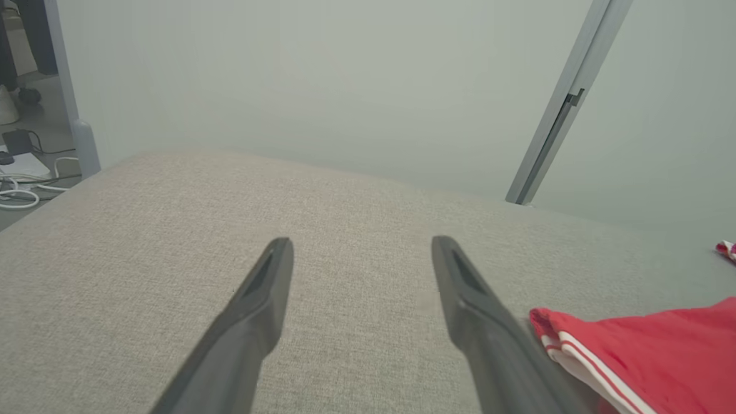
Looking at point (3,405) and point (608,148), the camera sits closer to point (3,405).
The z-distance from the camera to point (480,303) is 0.076 meters.
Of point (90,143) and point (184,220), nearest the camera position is point (184,220).
